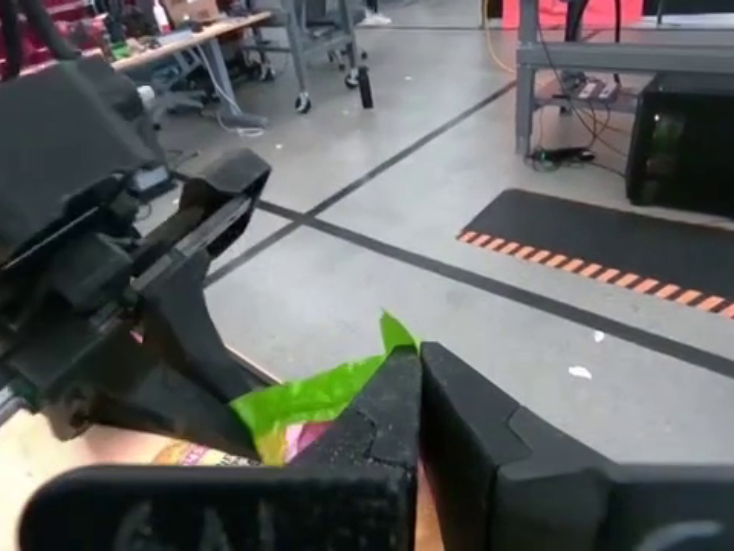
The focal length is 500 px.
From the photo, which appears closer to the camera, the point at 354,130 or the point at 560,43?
the point at 560,43

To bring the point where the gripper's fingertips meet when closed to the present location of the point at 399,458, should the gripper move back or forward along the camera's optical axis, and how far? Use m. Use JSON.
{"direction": "back", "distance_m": 0.050}

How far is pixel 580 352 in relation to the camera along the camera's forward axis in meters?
1.513

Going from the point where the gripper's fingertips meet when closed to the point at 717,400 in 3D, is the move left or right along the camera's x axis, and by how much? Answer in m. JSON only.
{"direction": "right", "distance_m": 0.929}

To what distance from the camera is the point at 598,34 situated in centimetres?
255.7

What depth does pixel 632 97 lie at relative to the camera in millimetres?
2322

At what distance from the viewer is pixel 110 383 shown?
0.156 meters

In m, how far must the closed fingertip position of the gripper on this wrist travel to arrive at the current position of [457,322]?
1.630

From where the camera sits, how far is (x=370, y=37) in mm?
5302

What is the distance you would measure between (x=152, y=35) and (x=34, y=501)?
3.672 meters

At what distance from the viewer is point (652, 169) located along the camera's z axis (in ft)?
6.582

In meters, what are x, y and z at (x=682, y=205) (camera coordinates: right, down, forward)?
(1.285, -0.283, 2.009)

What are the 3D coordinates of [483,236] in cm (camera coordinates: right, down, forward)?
(49.0, -16.3, 208.3)

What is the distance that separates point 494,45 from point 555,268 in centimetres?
331.3

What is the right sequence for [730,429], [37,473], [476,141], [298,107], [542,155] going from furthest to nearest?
[298,107] > [476,141] > [542,155] > [730,429] > [37,473]

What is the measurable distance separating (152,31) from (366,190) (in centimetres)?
188.0

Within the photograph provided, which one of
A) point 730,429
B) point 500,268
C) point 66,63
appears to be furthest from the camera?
point 500,268

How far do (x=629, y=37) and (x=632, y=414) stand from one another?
1.796 m

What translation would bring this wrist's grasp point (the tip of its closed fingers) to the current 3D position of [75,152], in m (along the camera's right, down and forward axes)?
(-0.087, -0.052, 0.021)

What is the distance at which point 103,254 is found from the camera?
160 millimetres

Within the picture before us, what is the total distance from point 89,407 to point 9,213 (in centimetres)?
7.7

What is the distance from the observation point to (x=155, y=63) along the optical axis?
3.870 m

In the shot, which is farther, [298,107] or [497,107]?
[298,107]

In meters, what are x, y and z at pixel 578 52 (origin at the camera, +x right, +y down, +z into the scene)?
(0.936, -0.983, 2.188)

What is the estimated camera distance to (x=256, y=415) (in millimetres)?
166

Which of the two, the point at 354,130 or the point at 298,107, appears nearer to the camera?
the point at 354,130

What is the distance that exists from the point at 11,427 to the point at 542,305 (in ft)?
5.110
